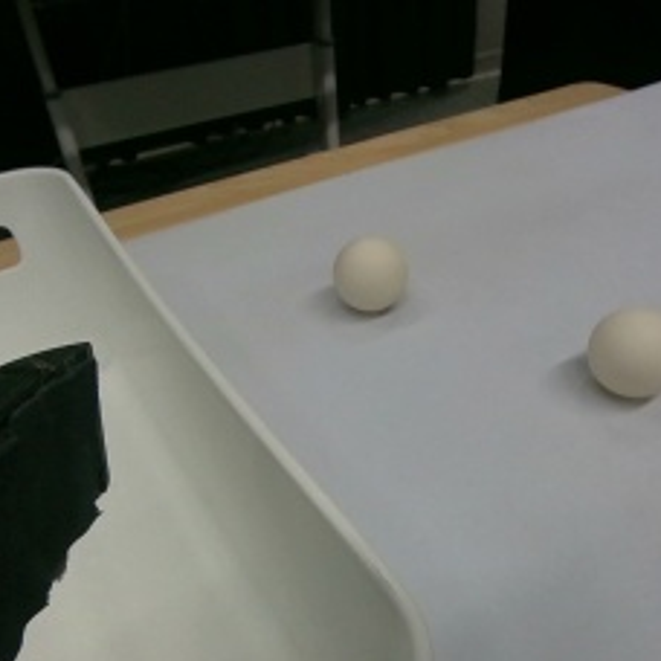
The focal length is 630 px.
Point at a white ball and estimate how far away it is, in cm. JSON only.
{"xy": [636, 343], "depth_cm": 26.5}
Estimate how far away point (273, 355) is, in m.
0.320
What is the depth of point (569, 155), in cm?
50.9
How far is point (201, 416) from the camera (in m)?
0.187
